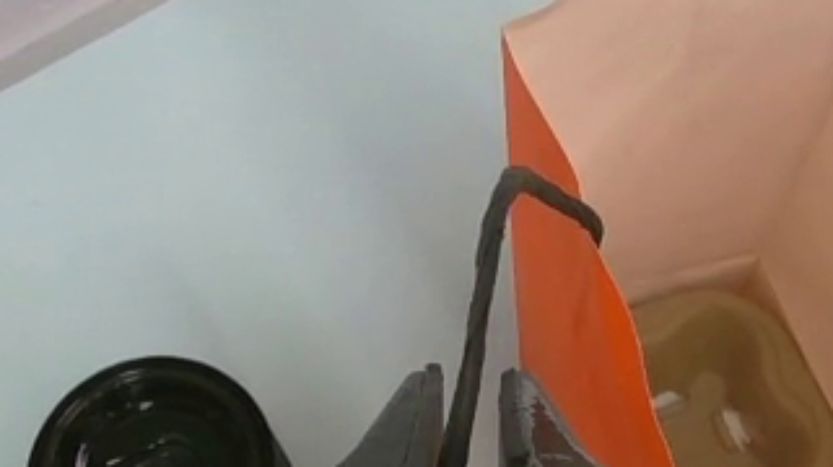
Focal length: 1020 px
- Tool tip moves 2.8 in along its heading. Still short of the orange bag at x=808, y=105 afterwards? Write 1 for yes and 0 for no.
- 1
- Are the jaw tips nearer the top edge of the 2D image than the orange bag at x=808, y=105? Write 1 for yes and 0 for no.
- 0.
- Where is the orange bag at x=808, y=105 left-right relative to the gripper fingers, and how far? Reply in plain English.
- The lateral move that lines the hand up with the orange bag at x=808, y=105 is 103 mm to the right.
